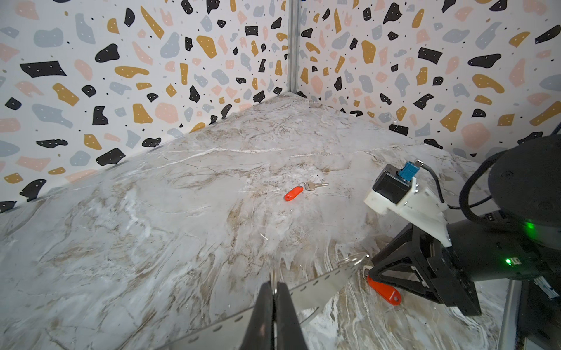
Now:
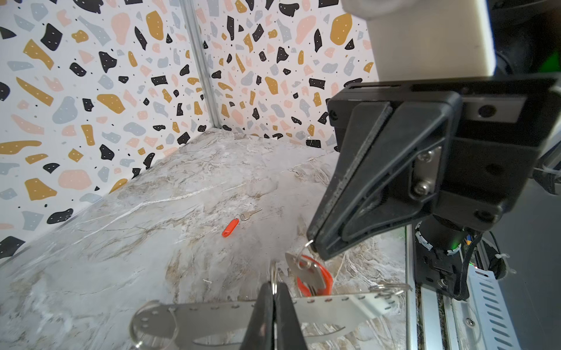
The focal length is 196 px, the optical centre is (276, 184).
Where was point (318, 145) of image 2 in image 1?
[405, 133]
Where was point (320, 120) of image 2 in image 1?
[417, 103]
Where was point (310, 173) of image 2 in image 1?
[391, 161]
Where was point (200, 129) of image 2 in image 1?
[275, 90]
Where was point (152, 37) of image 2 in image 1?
out of view
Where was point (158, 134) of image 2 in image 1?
[239, 87]
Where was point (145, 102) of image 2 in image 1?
[235, 52]
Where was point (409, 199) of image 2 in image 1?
moved
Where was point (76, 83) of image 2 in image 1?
[183, 20]
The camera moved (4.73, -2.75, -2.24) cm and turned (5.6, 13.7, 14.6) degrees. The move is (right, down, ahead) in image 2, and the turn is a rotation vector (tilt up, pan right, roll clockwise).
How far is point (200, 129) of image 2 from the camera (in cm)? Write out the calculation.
In image 1: (275, 90)
Lens distortion: small, but non-square pixels can throw off triangulation
Estimated depth: about 81.6 cm
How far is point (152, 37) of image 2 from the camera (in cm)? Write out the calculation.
In image 1: out of view, so can't triangulate
Estimated depth: about 58.2 cm
